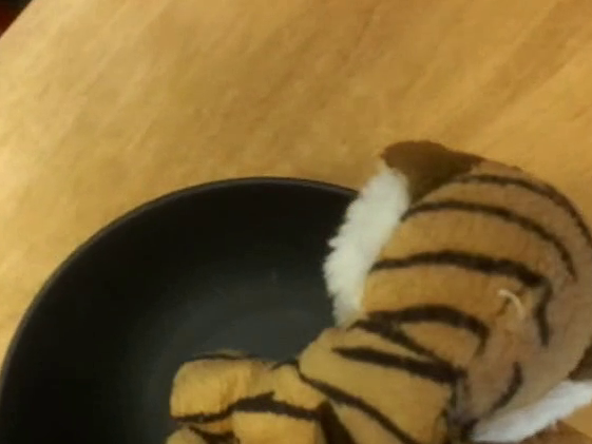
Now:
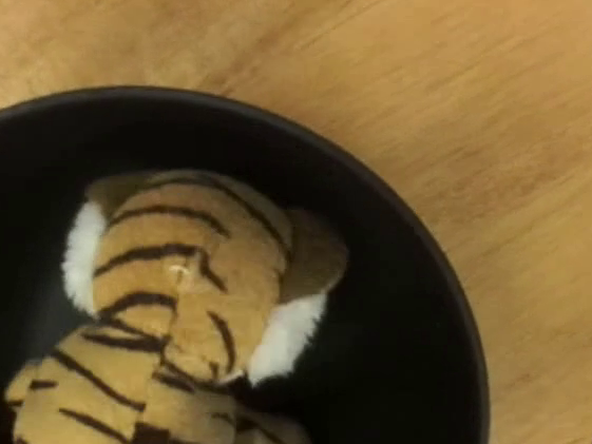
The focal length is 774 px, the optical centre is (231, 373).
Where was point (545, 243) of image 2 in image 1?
out of view
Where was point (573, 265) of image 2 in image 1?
out of view
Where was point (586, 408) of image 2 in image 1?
out of view
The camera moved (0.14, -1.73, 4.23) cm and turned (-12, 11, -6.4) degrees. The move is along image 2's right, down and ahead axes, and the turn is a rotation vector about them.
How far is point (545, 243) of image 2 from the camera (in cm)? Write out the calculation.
Match in image 1: out of view, so can't triangulate
Estimated depth ~ 24.1 cm
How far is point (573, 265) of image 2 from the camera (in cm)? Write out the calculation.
Match in image 1: out of view, so can't triangulate
Estimated depth ~ 24.3 cm
